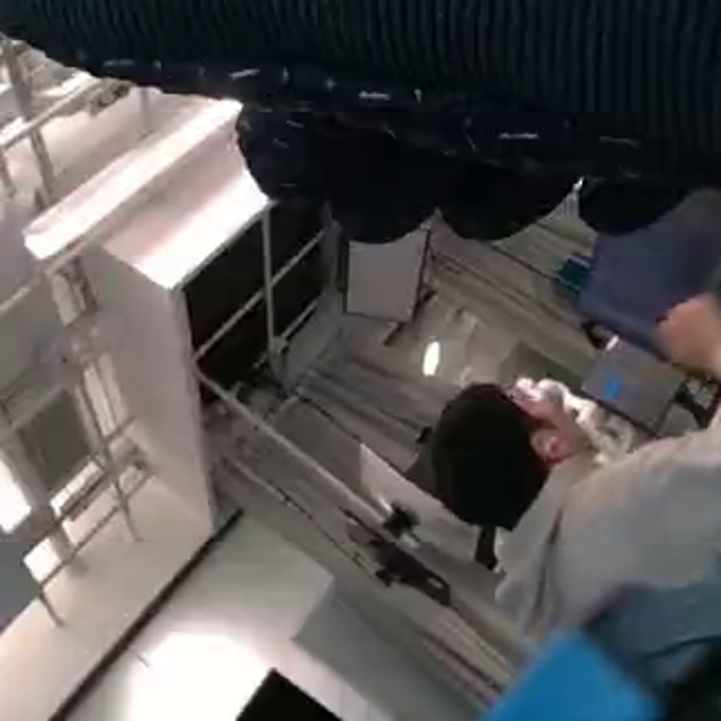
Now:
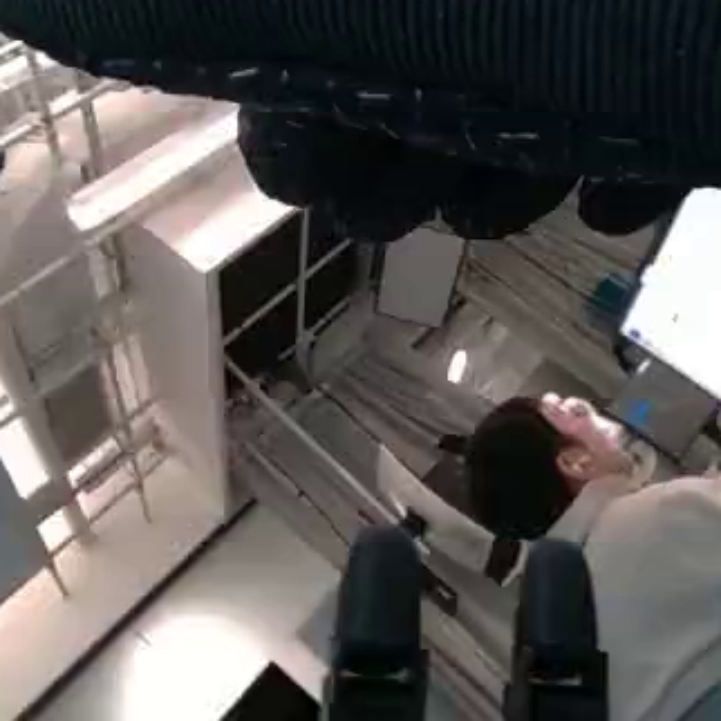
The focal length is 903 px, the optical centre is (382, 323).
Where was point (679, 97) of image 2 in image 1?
on the gripper
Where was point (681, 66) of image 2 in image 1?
on the gripper
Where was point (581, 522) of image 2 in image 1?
[554, 502]
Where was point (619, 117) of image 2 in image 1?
on the gripper
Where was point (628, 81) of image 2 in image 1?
on the gripper
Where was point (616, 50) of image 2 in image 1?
on the gripper
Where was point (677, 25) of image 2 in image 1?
on the gripper
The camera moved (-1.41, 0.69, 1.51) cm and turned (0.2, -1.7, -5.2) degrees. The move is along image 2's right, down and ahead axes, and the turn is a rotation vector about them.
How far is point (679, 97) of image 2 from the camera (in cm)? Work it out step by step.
Match in image 1: it moves with the camera, so can't triangulate
Depth ~ 6.7 cm
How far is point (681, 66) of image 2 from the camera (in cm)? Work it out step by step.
Match in image 1: it moves with the camera, so can't triangulate
Depth ~ 6.6 cm
